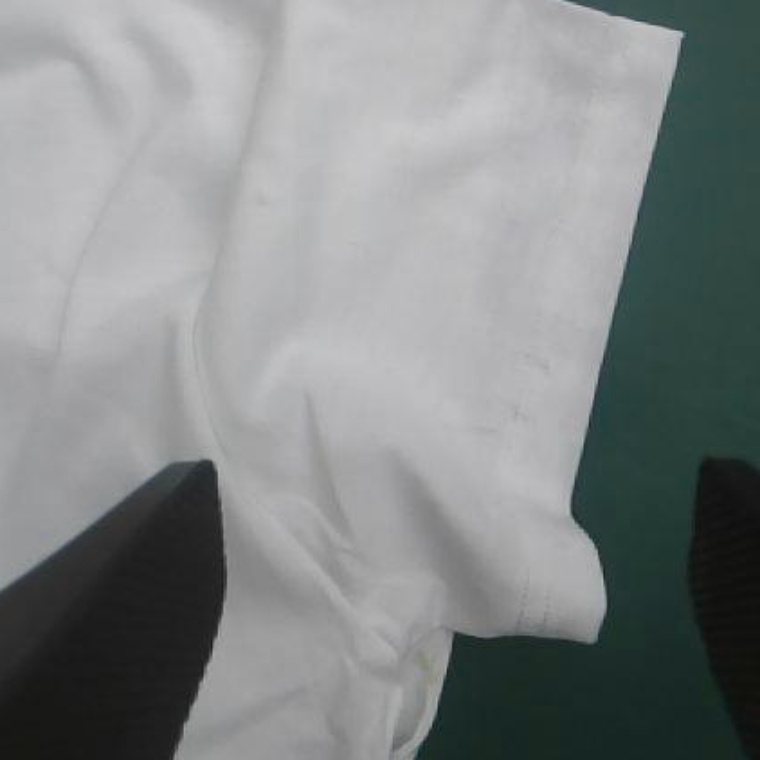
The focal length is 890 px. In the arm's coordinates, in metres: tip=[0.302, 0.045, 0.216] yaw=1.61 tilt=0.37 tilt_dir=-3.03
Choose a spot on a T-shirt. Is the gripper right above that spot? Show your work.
T-shirt: at (260, 188)
Where the gripper would land: (456, 402)
Gap right in the image ≈ -0.058 m
Gap up in the image ≈ 0.060 m
Image right, in the arm's axes = (cos(yaw), sin(yaw)) = (cos(1.61), sin(1.61)) = (-0.039, 0.999)
Image up, in the arm's axes = (-sin(yaw), cos(yaw)) = (-0.999, -0.039)
Move = gap right * image right + gap up * image up = -0.058 * (-0.039, 0.999) + 0.060 * (-0.999, -0.039) = (-0.058, -0.060) m
New position = tip + move = (0.302, 0.045) + (-0.058, -0.060) = (0.244, -0.015) m
Distance to move = sqrt((-0.058)^2 + (-0.060)^2) = 0.083 m
Lined up (within 0.02 m)? 0.083 >= 0.02, so no
